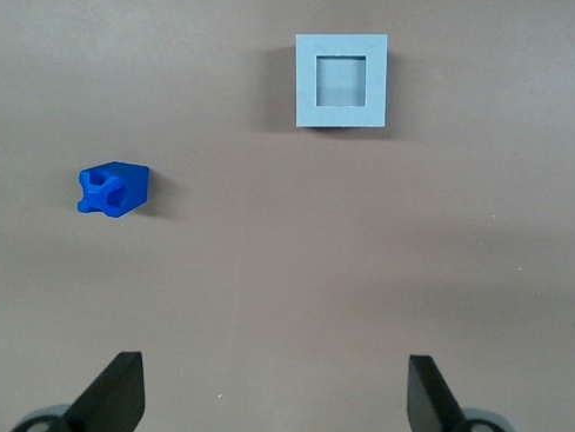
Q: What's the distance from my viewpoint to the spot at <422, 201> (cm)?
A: 55.3
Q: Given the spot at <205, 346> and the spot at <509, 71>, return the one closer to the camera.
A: spot at <509, 71>
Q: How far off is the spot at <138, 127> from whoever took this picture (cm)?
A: 54.9
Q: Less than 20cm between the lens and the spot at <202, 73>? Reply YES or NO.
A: NO
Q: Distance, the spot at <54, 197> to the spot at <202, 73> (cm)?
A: 24.2
